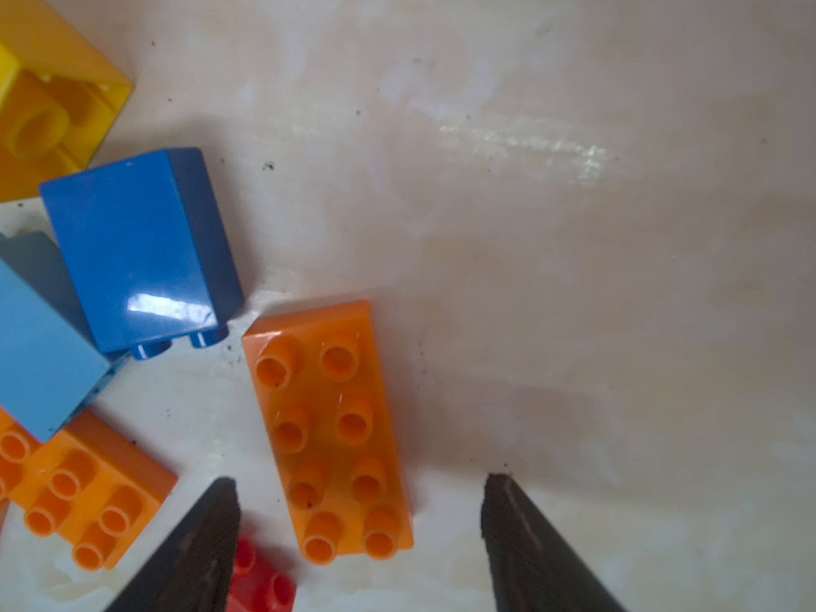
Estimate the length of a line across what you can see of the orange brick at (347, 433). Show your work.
Physical size ≈ 3.0 cm
Edges: (272, 449), (390, 425)
Size in pixels = √((390 − 272)² + (449 − 425)²) = 120 px
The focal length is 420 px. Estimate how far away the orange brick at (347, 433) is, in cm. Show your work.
Depth = focal length × physical size / size in pixels = 420 × 3.0 / 120 = 10.5 cm
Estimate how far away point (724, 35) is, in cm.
8.7
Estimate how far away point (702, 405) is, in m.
0.11
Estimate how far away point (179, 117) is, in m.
0.10
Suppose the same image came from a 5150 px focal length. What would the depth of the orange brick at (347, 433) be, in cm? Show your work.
Depth = focal length × physical size / size in pixels = 5150 × 3.0 / 120 = 128.8 cm
